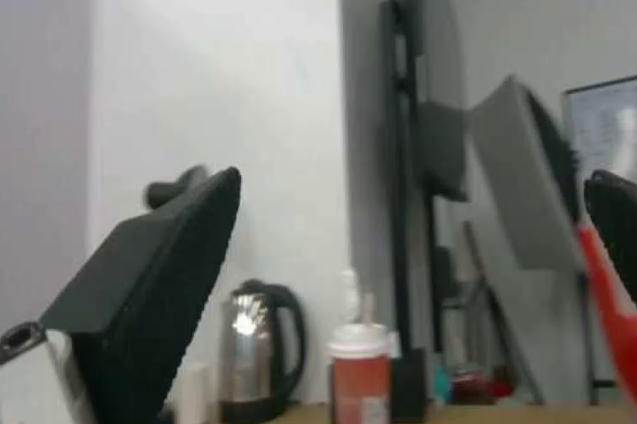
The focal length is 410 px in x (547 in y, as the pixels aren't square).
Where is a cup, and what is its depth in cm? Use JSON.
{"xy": [358, 348], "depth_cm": 52.5}
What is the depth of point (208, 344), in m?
1.109
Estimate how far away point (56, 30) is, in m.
1.209
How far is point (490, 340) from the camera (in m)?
3.343
